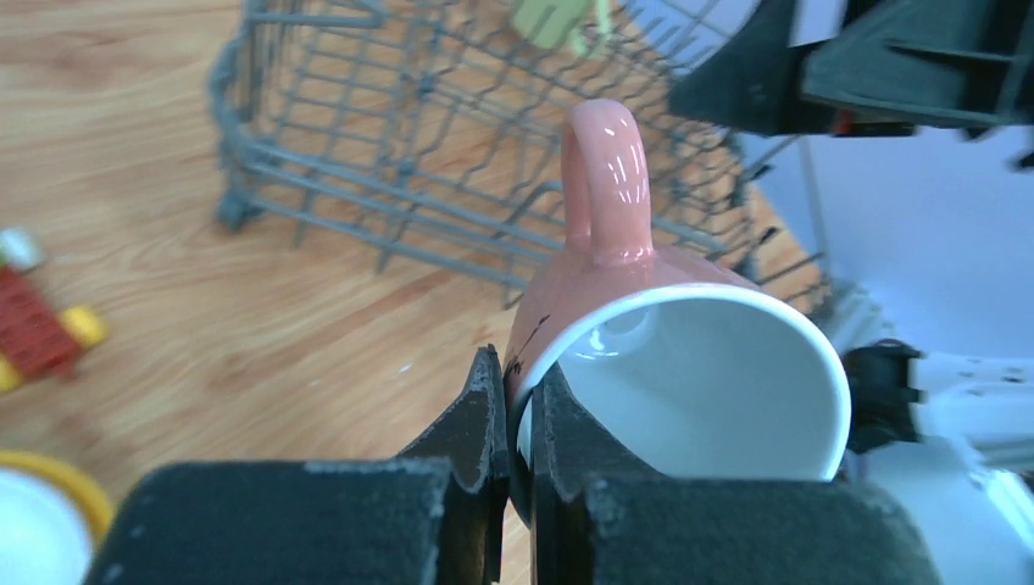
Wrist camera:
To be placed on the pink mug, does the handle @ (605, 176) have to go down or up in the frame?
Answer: Down
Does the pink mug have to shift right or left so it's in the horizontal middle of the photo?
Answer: Left
